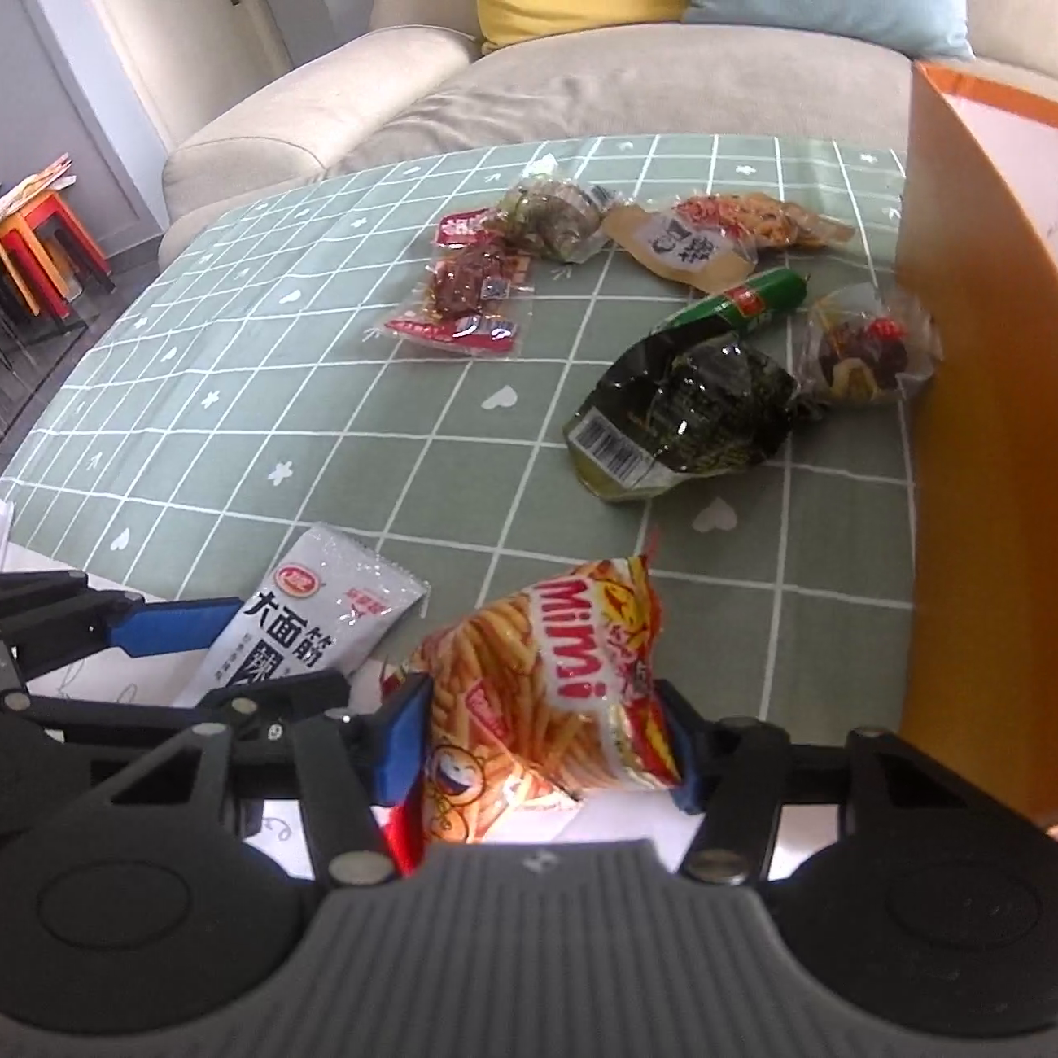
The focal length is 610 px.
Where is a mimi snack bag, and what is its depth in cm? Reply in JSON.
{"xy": [548, 710], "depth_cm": 11.8}
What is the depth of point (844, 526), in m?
0.188
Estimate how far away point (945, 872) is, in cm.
4.7
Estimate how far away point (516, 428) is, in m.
0.244
